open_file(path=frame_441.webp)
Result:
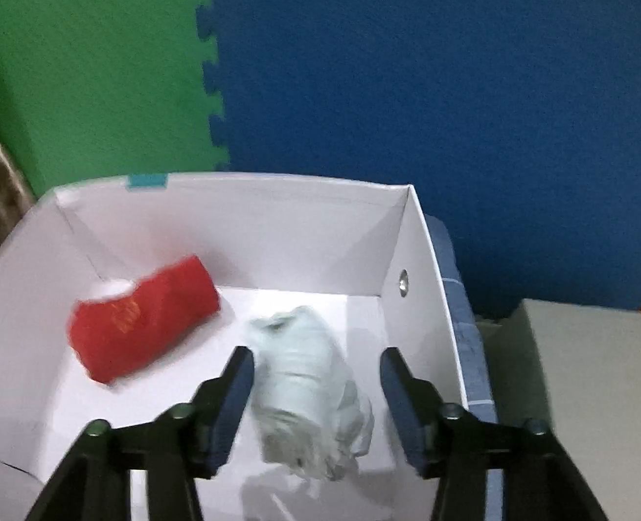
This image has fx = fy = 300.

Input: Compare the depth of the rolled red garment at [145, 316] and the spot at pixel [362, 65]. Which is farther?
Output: the spot at pixel [362, 65]
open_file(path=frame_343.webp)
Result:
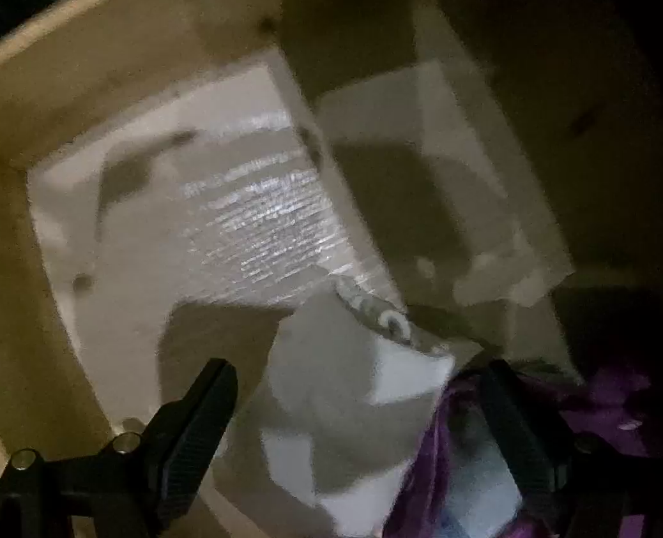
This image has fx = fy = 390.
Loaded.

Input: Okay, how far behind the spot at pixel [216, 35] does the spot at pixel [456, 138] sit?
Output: 3.9cm
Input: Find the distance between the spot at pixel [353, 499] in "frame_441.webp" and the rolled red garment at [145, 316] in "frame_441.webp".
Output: 18.5cm
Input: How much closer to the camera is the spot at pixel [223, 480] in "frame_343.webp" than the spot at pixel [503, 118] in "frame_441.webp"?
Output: 14.0cm
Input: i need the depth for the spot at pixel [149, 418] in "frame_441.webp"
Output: 16.9cm
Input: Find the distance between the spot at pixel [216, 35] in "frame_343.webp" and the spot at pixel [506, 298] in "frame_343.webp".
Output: 15.1cm
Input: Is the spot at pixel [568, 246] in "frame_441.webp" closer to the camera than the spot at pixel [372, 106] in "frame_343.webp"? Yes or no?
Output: no
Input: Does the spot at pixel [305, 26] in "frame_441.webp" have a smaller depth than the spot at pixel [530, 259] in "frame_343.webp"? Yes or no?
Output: no
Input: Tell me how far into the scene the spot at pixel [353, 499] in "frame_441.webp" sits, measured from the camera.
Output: 14.6cm
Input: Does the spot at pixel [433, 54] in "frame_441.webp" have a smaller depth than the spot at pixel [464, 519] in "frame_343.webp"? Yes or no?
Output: no
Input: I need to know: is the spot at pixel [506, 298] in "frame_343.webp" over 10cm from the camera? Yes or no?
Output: yes
